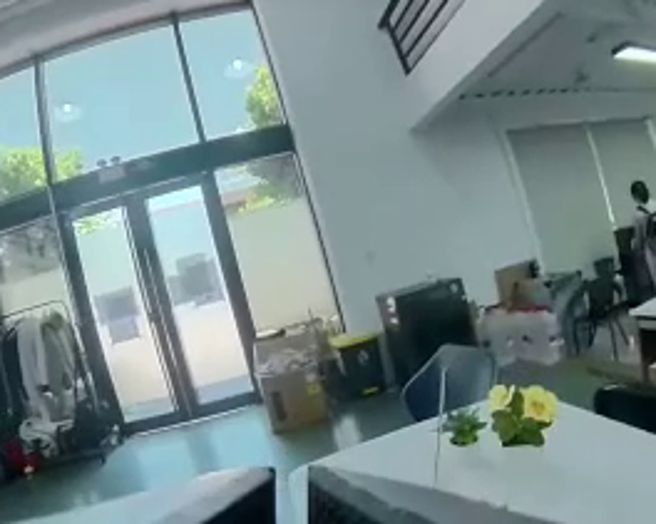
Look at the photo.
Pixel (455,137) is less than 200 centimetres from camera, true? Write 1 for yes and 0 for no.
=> 0
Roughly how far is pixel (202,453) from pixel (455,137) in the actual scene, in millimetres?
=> 3840 millimetres
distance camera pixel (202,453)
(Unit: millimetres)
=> 2603 millimetres
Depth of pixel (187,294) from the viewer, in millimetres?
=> 3443 millimetres
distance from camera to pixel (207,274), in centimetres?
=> 349.6 centimetres
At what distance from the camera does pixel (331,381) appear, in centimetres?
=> 320.1 centimetres
